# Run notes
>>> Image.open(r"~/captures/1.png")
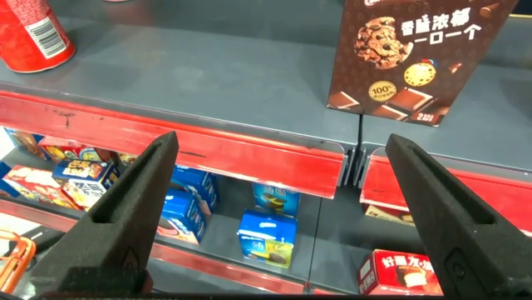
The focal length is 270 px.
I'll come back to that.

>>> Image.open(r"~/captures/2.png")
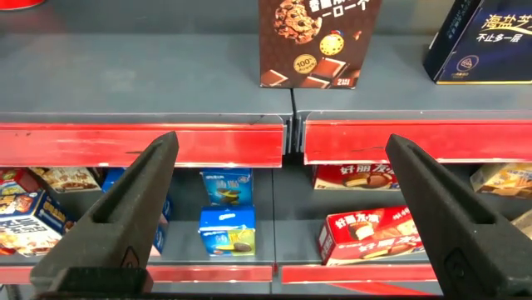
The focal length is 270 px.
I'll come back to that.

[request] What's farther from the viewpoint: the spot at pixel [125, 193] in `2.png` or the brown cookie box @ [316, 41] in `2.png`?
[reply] The brown cookie box @ [316, 41] in `2.png`
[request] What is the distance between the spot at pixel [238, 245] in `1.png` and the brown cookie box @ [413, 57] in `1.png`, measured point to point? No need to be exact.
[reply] 51 cm
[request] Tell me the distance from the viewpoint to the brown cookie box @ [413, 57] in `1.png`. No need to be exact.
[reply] 18 cm
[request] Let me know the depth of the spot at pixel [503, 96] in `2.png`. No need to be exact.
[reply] 25 cm
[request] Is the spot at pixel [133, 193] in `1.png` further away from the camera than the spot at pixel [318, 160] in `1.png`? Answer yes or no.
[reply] No
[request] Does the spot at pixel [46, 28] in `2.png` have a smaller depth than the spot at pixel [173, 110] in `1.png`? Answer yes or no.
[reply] No
